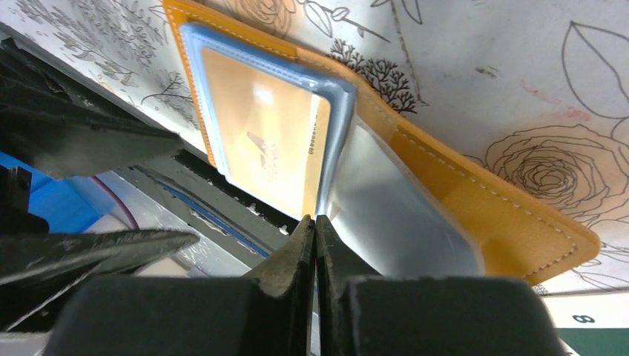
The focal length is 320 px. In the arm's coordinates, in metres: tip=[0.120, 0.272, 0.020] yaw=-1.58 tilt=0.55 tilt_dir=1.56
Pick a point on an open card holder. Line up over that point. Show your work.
Open card holder: pixel (475, 200)
Where the gripper would land: (324, 209)
Offset right in the image ≈ 0.054 m
Offset up in the image ≈ 0.053 m
Image right, in the arm's axes = (cos(yaw), sin(yaw)) = (cos(-1.58), sin(-1.58)) = (-0.009, -1.000)
Image up, in the arm's axes = (-sin(yaw), cos(yaw)) = (1.000, -0.009)
Move = offset right * image right + offset up * image up = 0.054 * (-0.009, -1.000) + 0.053 * (1.000, -0.009) = (0.053, -0.054) m
New position = tip + move = (0.120, 0.272) + (0.053, -0.054) = (0.173, 0.218) m
Distance to move = sqrt(0.053^2 + (-0.054)^2) = 0.076 m
Lined up before moving (within 0.02 m)? 0.076 >= 0.02, so no
